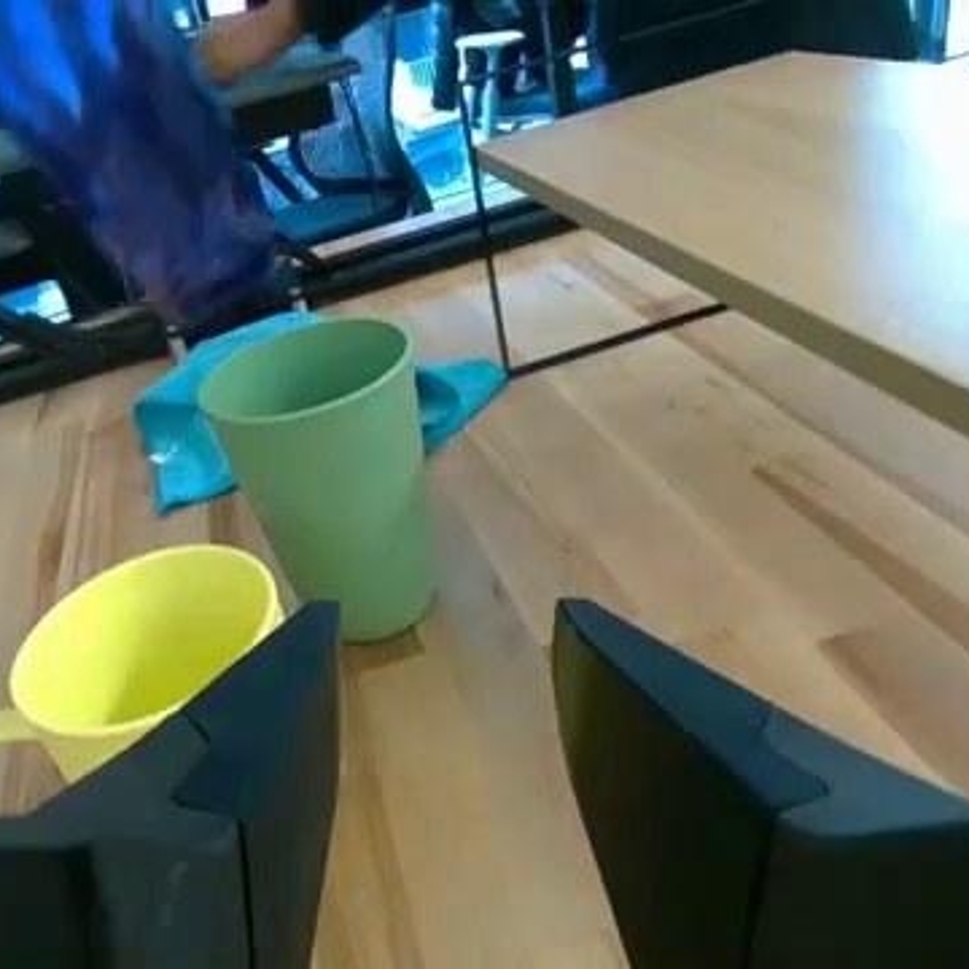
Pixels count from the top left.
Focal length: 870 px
**Is the green cup at <327, 485> left or right of the robot hand?**
Left.

**How much reach is still needed along the approach axis to get level with the green cup at <327, 485>?**
Around 21.0cm.

**Is the gripper to the left of the yellow-green mug at <149, 631> in the image? Return a boolean.**
False

**How far should I advance the hand so its fingertips are level with the yellow-green mug at <149, 631>?**
Around 18.2cm.

